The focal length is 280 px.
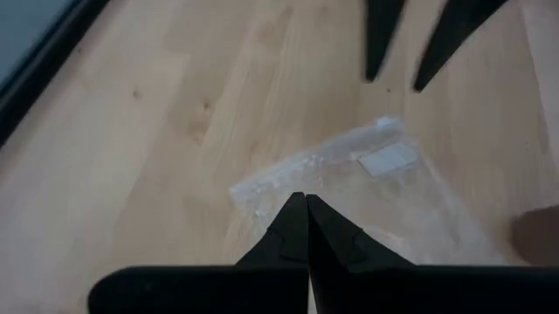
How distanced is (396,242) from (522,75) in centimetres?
23.0

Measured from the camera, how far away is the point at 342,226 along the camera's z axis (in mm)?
77

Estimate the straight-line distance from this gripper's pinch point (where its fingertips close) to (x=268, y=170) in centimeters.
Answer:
13.0

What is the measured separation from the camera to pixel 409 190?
231 mm

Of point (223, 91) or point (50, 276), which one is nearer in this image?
point (50, 276)

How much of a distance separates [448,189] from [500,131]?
85 mm

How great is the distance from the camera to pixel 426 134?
0.25 meters

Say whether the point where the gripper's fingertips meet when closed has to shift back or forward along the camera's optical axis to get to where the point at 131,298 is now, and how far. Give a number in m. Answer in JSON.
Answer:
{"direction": "back", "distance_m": 0.073}

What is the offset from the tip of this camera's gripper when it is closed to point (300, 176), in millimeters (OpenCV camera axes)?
(6, -5, 126)

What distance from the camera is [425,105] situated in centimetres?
26.8

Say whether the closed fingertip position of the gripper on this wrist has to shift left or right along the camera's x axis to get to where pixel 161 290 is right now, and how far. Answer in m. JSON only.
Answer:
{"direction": "left", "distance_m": 0.025}

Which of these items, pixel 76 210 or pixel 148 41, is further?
pixel 148 41

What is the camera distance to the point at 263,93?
0.889 feet

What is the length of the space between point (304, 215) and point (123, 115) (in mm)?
238

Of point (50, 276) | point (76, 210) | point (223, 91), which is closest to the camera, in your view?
point (50, 276)

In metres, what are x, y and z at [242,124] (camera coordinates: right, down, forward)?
(-0.035, -0.032, 0.256)

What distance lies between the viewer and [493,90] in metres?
0.28

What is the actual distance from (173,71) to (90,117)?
8.7 cm

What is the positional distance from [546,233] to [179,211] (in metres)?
0.29

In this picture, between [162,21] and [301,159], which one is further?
[162,21]

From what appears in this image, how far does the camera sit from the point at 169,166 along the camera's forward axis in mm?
238

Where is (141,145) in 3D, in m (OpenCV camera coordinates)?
(-0.123, -0.013, 0.246)

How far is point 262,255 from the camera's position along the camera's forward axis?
0.203 ft

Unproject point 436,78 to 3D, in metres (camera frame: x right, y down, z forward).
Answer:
(0.156, -0.081, 0.282)

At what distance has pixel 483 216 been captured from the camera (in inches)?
8.76

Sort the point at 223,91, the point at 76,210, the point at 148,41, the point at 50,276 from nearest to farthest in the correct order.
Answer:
the point at 50,276
the point at 76,210
the point at 223,91
the point at 148,41

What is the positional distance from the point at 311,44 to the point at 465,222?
0.22 meters
